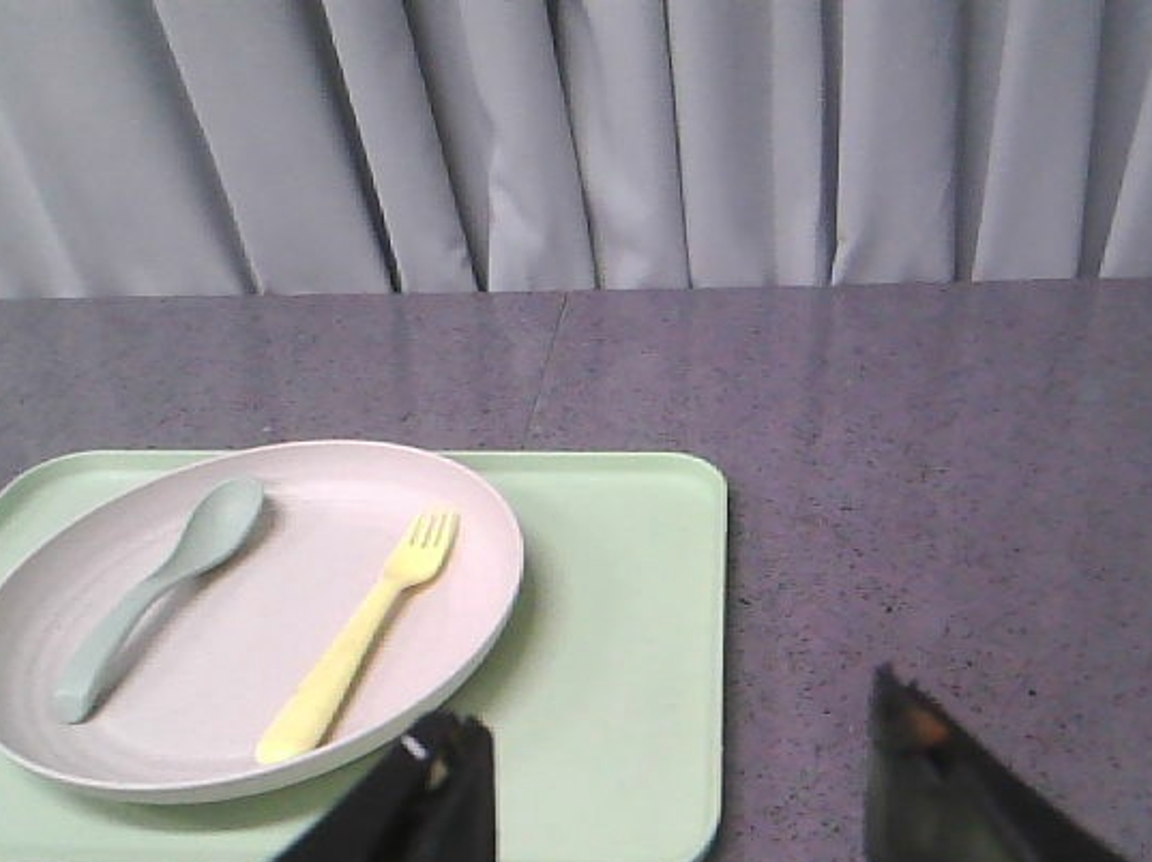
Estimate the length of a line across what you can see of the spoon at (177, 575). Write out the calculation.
True span ~ 14.6 cm
Endpoints: (58, 717), (257, 480)
Apparent span = sqrt((257 - 58)**2 + (717 - 480)**2) = 309 px
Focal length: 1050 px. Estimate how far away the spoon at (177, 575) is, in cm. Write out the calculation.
Depth = focal length * true span / apparent span = 1050 * 14.6 / 309 = 49.6 cm
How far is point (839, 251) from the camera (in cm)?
74.6
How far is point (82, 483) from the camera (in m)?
0.574
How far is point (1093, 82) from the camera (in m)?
0.670
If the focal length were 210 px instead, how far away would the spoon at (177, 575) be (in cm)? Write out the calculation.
Depth = focal length * true span / apparent span = 210 * 14.6 / 309 = 9.9 cm
